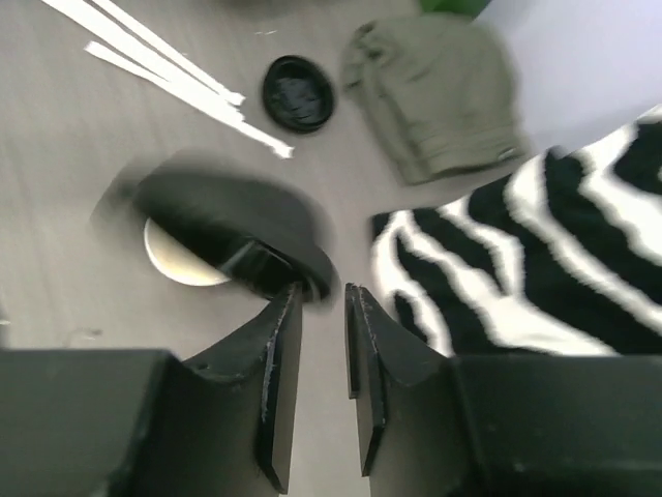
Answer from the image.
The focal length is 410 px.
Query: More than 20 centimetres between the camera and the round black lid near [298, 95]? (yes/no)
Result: yes
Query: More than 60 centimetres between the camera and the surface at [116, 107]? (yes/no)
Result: no
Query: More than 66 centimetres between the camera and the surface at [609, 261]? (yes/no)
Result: no
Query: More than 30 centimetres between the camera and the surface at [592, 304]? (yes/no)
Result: yes
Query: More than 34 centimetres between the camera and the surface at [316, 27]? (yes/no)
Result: yes
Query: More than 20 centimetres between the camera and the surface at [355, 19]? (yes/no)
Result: yes
